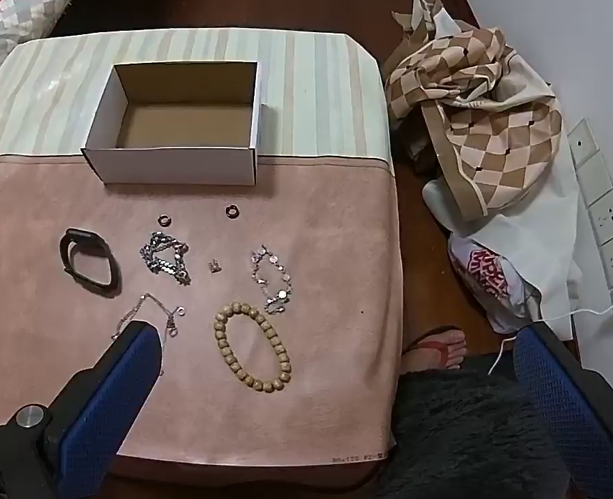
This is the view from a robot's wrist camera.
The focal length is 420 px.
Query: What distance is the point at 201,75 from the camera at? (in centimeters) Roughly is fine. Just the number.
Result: 44
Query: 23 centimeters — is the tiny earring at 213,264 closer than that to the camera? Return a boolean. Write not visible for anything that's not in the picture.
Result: false
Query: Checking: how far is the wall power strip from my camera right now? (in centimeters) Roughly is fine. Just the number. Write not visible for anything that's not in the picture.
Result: 67
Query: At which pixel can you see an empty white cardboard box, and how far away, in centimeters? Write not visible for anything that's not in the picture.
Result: 177,133, 46 centimeters
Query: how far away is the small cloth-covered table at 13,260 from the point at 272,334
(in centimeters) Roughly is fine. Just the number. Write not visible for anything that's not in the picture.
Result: 30
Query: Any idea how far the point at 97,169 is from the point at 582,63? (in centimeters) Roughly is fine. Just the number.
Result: 91
